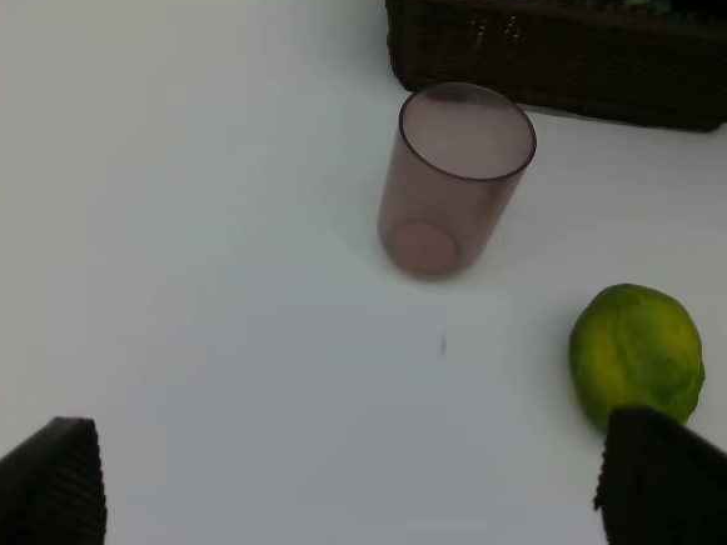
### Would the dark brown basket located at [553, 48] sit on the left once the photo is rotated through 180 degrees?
yes

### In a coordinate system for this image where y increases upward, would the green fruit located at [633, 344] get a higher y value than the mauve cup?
no

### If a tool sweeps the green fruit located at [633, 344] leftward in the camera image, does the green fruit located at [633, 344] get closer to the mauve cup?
yes

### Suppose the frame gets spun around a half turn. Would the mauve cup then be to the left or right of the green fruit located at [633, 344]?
right

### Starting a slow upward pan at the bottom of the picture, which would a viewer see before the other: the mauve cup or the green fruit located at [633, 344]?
the green fruit

